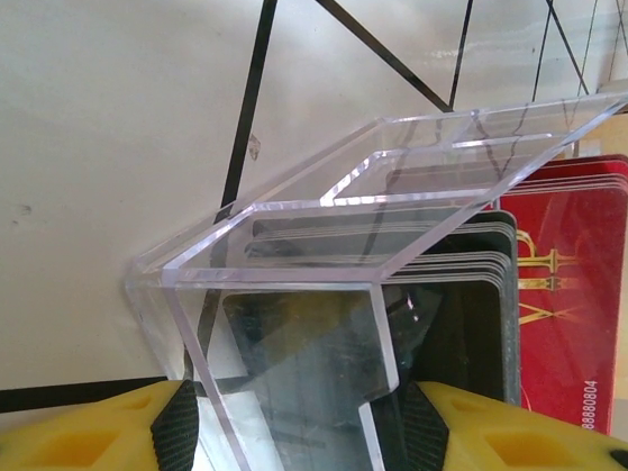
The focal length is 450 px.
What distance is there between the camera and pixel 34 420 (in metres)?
0.074

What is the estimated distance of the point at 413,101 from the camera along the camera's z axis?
0.158 metres

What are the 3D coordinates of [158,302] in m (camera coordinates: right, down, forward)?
(-0.032, 0.014, 0.090)

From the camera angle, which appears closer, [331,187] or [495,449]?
[495,449]

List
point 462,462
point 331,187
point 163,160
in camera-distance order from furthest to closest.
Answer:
1. point 331,187
2. point 163,160
3. point 462,462

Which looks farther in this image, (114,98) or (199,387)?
(199,387)

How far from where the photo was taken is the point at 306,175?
4.66 inches

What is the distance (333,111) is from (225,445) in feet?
0.301

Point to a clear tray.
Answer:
(308, 209)

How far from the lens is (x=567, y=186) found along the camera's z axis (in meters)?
0.103

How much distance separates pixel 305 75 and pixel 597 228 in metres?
0.078

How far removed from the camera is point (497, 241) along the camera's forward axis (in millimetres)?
84

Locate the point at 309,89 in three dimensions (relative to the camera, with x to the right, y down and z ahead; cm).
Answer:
(-0.1, -3.8, 11.7)

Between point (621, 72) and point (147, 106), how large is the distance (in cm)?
53.2

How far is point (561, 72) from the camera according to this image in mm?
295

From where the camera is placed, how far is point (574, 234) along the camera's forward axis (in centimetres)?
10.4

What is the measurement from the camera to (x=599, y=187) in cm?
10.0
